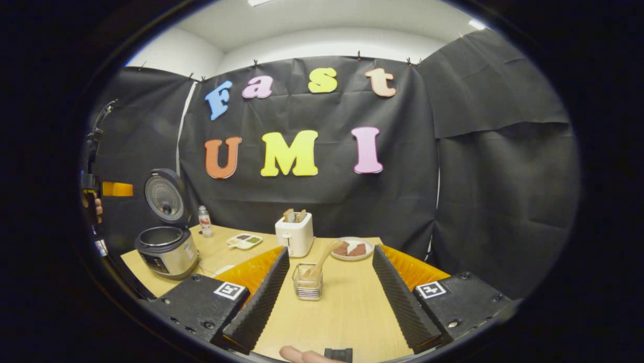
Estimate the real-world distance between point [315, 92] and point [432, 206]. Use millimeters.
Answer: 1123 mm
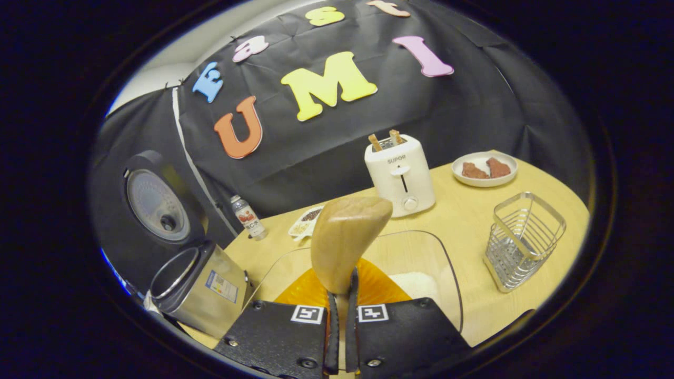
Estimate the real-world distance between point [256, 180] and point [212, 261]. Use millimeters.
Answer: 607 mm
